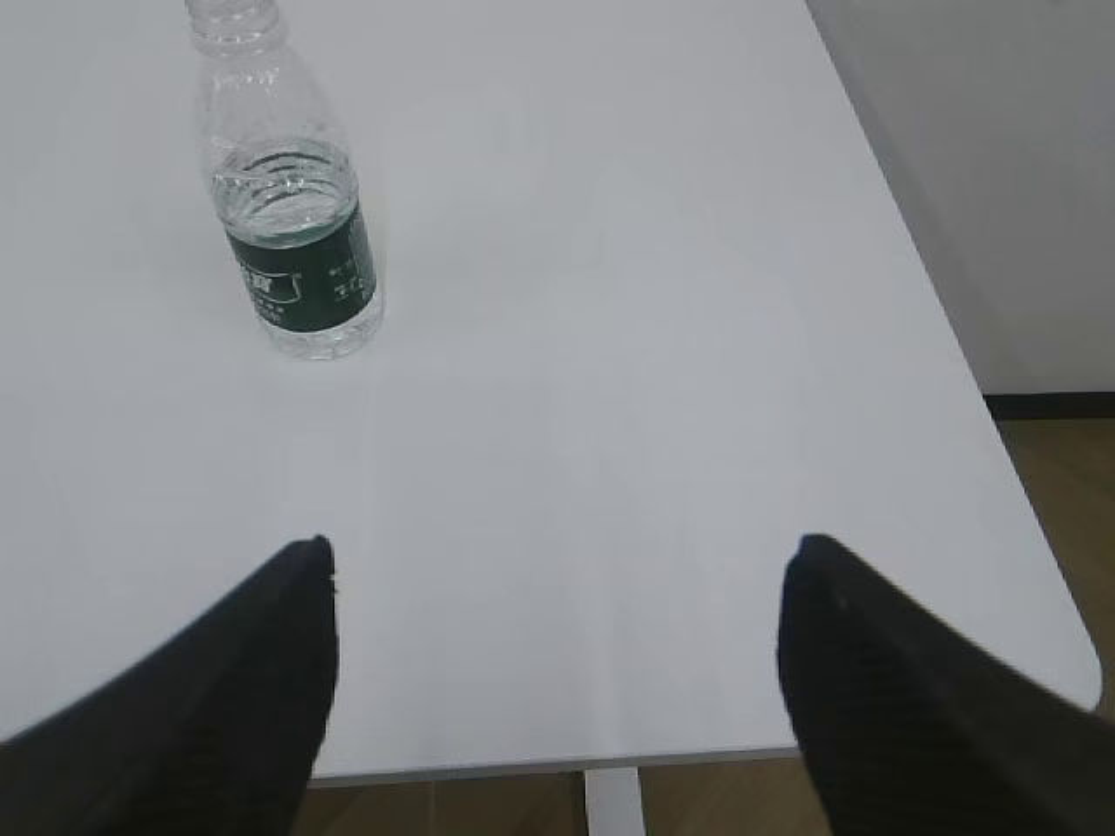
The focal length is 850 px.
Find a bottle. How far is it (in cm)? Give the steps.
Position in the image: (276, 169)
Opposite edges: (211, 194), (346, 153)
Span in the image = sqrt((346 - 211)^2 + (194 - 153)^2) = 141 px
True span ≈ 5.2 cm
Depth = focal length * true span / span in the image = 850 * 5.2 / 141 = 31.3 cm
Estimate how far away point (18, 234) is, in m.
0.418
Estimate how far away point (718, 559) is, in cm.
35.5
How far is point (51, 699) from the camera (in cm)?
30.7
